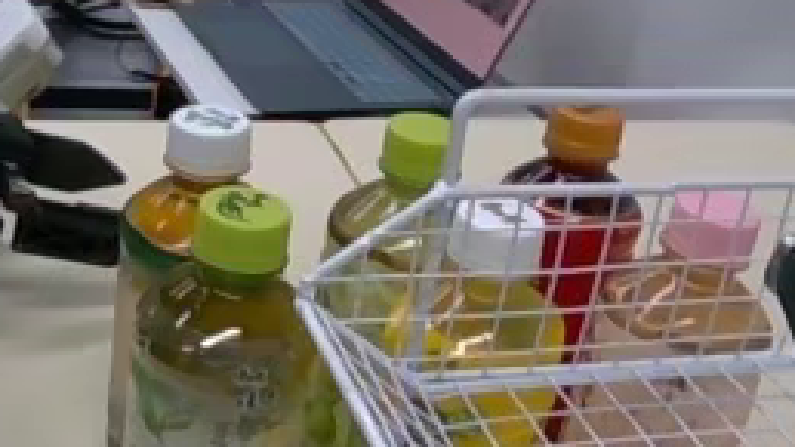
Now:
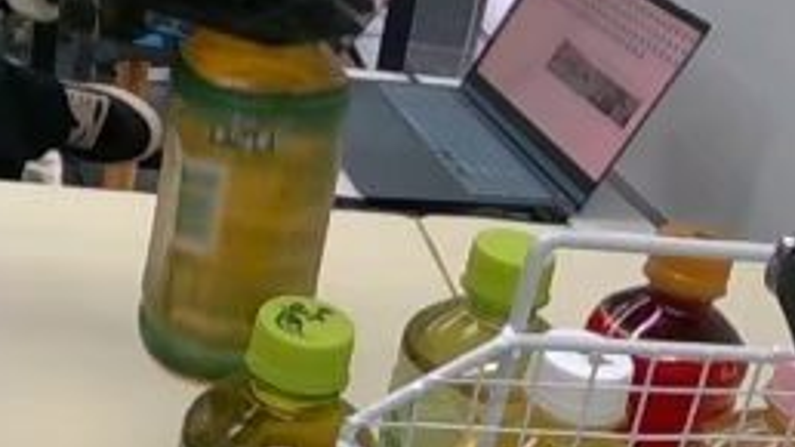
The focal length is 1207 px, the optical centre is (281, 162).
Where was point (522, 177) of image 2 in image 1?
[410, 81]
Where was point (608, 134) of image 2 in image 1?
[490, 33]
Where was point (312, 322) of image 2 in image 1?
[251, 207]
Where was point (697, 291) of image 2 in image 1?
[593, 155]
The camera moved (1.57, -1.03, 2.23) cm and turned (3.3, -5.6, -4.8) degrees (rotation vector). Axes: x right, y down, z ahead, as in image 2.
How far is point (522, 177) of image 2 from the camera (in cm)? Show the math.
Match in image 1: (410, 81)
Lens distortion: small
With the camera's turn undone = (410, 81) rotated by (-3.3, 5.6, 4.8) degrees = (534, 166)
Shift in x = 534 - 522 = 12 px
Pixels from centre = 534 - 281 = 253 px
Depth = (focal length * move right - pixels from centre * move ahead) / shift = (1207 * 1.57 - 253 * 2.23) / 12 = (1894.99 - 564.19) / 12 = 1330.8 / 12 = 110.9 cm
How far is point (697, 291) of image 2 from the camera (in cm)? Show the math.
Match in image 1: (593, 155)
Lens distortion: small
With the camera's turn undone = (593, 155) rotated by (-3.3, 5.6, 4.8) degrees = (720, 257)
Shift in y = 257 - 291 = -34 px
Pixels from centre = 257 - 162 = 95 px
Depth = (focal length * move down - pixels from centre * move ahead) / shift = (1207 * (-1.03) - 95 * 2.23) / (-34) = (-1243.21 - 211.85) / (-34) = -1455.06 / (-34) = 42.8 cm
